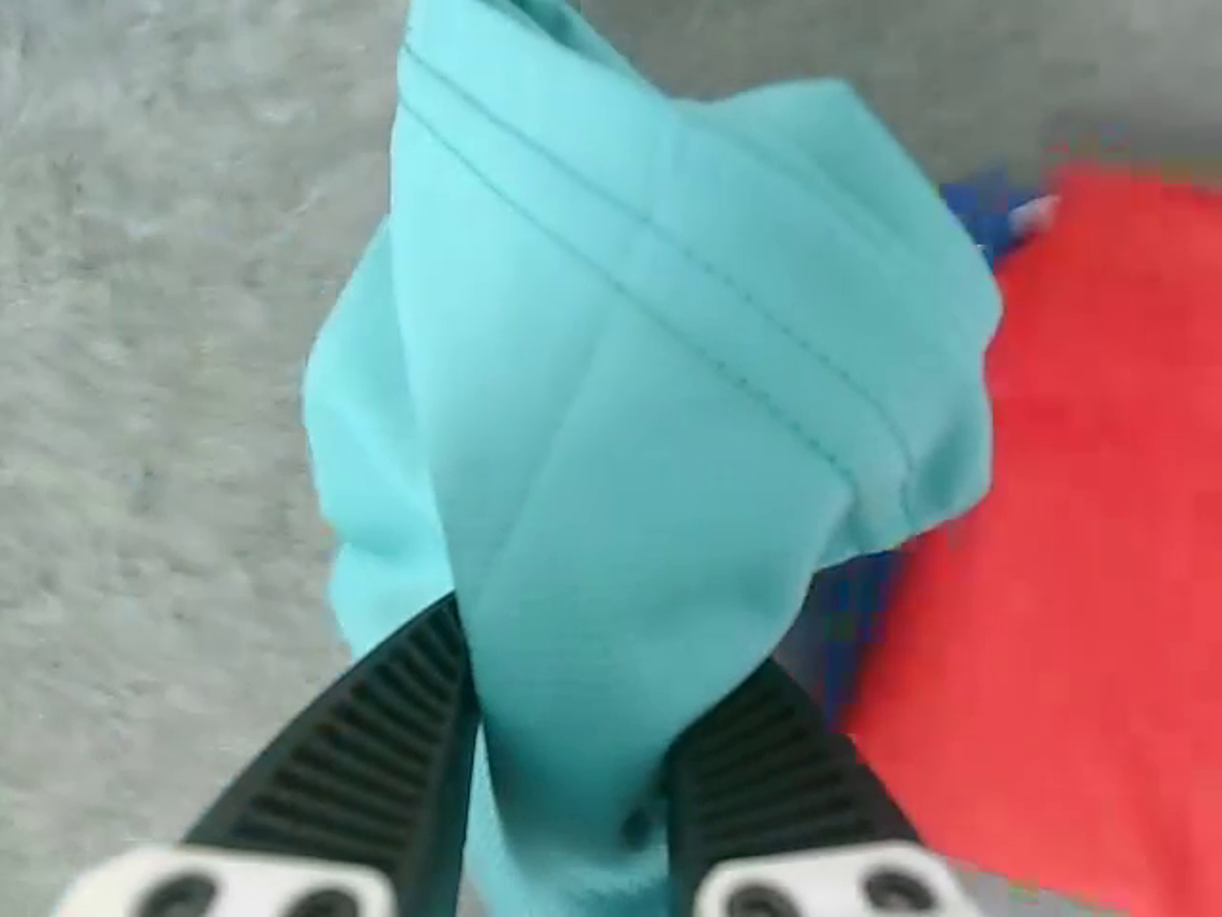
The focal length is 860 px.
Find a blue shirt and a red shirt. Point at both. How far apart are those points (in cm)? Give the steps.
Blue shirt: at (854, 612), depth ≈ 21.7 cm
Red shirt: at (1070, 554), depth ≈ 20.9 cm
Offset across the image ≈ 5.2 cm
Depth offset = 21.7 − 20.9 = 0.8 cm
Distance = √(offset across the image² + depth offset²) = √(5.2² + 0.8²) = 5.3 cm
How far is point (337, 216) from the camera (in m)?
0.23
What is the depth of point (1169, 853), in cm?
21.5
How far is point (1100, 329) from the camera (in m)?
0.21
